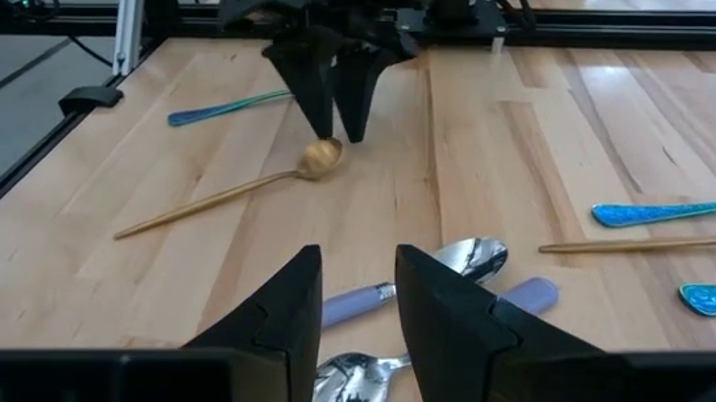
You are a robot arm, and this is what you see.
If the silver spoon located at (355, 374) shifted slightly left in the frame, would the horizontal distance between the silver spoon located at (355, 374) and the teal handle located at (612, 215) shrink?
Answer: no
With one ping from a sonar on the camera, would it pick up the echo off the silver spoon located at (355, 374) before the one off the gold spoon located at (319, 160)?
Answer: yes
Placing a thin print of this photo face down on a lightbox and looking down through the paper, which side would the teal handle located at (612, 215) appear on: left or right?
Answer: left
